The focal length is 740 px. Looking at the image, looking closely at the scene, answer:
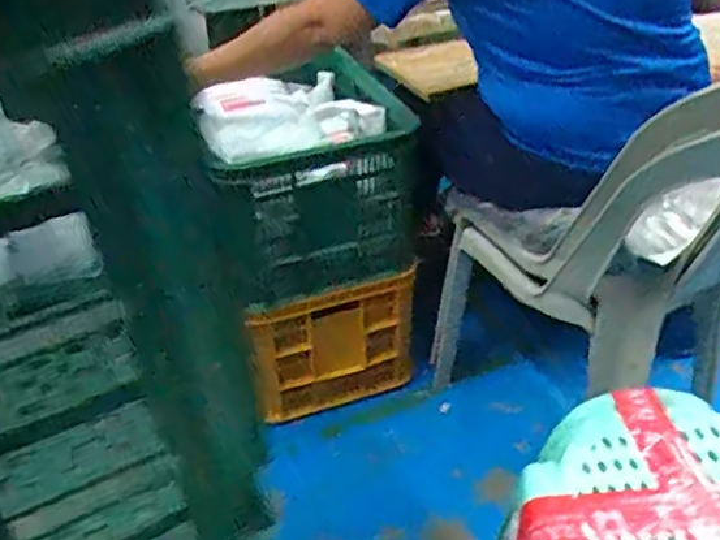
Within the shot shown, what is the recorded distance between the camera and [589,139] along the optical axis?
1201 millimetres

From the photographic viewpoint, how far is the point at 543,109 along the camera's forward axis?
45.60 inches

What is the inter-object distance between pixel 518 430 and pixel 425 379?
0.780 feet

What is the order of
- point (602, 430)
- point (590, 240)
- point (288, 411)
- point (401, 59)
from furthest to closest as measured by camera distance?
point (288, 411), point (401, 59), point (590, 240), point (602, 430)

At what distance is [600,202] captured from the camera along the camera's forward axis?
954 mm

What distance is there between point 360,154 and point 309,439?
60.5cm

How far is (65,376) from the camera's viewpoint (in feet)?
0.864

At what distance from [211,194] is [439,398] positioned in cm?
69.9

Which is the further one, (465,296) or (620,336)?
(465,296)

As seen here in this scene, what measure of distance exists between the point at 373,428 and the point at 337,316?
298mm

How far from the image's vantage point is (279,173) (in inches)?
45.12

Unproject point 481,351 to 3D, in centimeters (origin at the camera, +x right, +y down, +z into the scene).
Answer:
(24.5, 16.6, 149.8)

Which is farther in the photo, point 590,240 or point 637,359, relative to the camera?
point 637,359

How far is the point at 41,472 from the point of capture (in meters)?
0.281

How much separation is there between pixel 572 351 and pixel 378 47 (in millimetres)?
660

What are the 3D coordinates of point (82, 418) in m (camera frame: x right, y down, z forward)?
(-0.105, 0.056, 0.277)

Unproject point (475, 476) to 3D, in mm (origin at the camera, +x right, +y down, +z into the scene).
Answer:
(215, 384, 1367)

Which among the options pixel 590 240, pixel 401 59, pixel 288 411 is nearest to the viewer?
pixel 590 240

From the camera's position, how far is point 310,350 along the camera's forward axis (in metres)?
1.363

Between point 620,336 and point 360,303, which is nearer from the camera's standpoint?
point 620,336

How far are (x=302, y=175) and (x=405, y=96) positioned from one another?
24.5 centimetres

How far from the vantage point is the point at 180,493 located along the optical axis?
1.073 feet

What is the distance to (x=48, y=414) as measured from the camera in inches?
10.55
